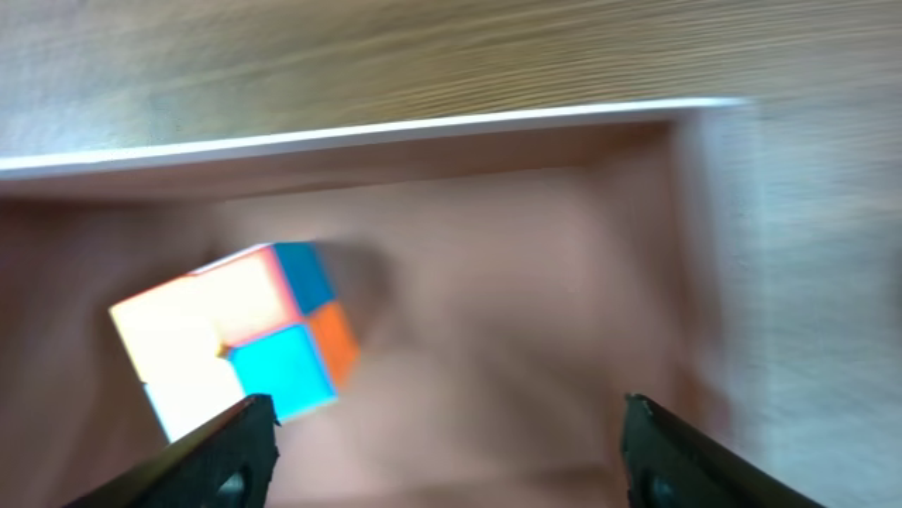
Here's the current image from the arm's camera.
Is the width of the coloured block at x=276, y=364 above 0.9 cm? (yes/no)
yes
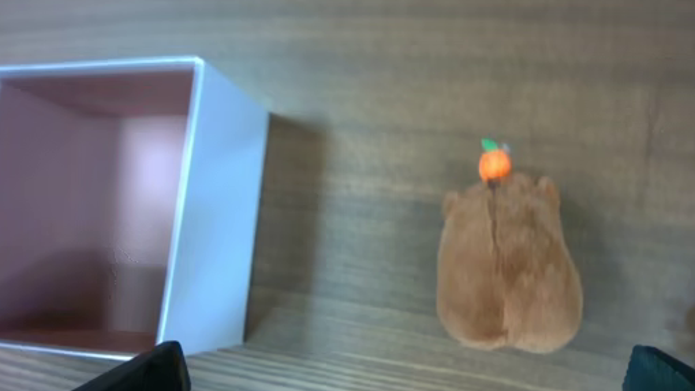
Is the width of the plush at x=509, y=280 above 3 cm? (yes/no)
yes
